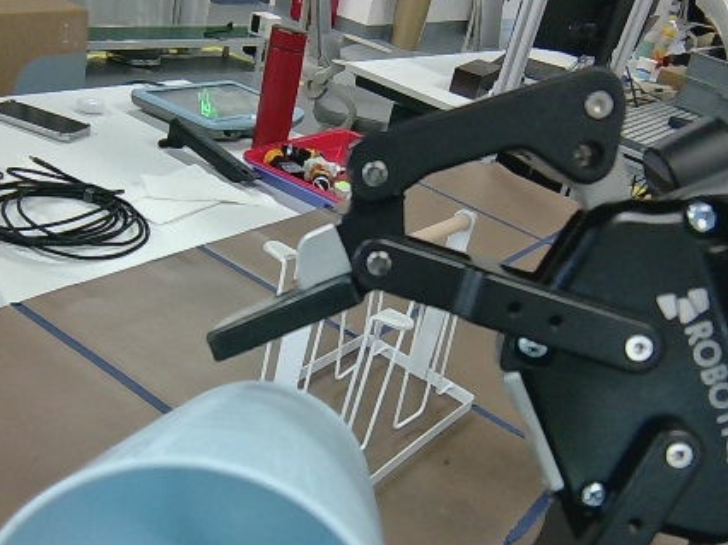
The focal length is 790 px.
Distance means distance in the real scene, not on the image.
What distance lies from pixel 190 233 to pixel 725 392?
3.233 feet

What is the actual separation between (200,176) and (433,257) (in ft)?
3.788

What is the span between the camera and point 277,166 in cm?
132.5

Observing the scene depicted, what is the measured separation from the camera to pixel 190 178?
126.0cm

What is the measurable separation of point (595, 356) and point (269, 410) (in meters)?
0.073

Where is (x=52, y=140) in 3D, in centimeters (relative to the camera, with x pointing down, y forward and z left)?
(-21.1, 126.7, 50.0)

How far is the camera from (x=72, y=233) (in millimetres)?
998

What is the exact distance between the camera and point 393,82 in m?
2.138

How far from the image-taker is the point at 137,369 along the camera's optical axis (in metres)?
0.680

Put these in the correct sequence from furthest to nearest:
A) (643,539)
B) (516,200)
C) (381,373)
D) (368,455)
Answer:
(516,200)
(381,373)
(368,455)
(643,539)

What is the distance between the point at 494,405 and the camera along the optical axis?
76.6 centimetres

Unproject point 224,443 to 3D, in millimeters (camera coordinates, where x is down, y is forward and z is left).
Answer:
(33, 149, 27)

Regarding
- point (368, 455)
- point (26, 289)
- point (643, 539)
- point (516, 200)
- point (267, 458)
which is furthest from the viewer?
point (516, 200)

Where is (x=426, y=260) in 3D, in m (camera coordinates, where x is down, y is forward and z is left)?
(-0.002, 0.165, -0.013)

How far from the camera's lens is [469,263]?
16.6 centimetres

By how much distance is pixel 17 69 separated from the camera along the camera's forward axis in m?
2.975

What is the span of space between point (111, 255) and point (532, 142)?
899 mm

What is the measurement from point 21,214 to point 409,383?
1.902 ft

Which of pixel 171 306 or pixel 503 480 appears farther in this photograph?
pixel 171 306

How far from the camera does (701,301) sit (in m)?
0.165

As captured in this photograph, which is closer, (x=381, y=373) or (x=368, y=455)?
(x=368, y=455)

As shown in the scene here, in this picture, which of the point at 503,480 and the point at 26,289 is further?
the point at 26,289

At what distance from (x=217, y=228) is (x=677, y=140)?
97.8 centimetres
